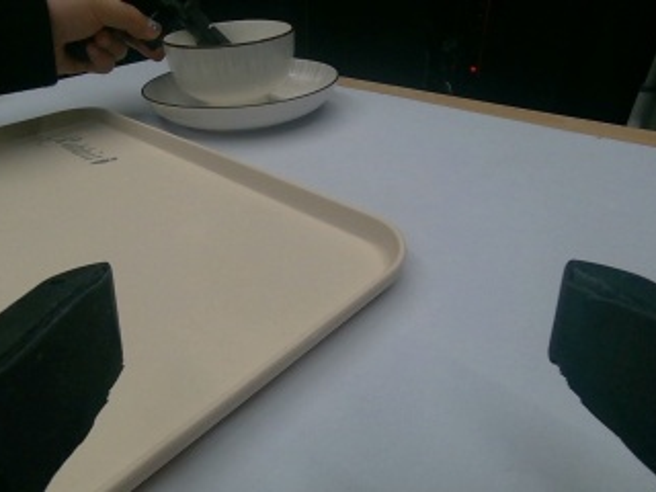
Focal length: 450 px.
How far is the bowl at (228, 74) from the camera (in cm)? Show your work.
Real span ≈ 10.4 cm
Edges: (169, 62), (290, 62)
Apparent span = 290 - 169 = 121 px
Distance from the camera = focal length × real span / apparent span = 450 × 10.4 / 121 = 38.7 cm
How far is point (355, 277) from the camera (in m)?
0.21
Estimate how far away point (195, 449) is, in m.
0.14
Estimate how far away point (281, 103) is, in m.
0.34
